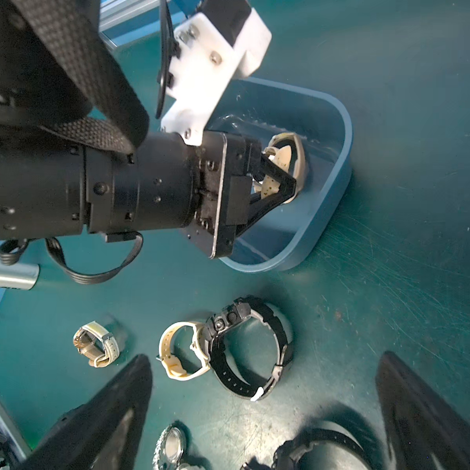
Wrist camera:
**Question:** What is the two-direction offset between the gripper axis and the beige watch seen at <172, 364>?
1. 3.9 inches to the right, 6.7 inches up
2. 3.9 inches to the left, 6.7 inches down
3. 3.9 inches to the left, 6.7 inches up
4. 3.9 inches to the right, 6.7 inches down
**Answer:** 2

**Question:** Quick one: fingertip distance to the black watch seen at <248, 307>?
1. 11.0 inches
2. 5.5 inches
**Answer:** 2

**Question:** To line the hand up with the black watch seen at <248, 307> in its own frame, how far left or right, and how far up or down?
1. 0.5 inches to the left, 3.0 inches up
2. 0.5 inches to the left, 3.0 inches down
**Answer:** 2

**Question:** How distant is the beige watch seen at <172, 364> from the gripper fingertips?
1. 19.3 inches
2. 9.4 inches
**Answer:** 2

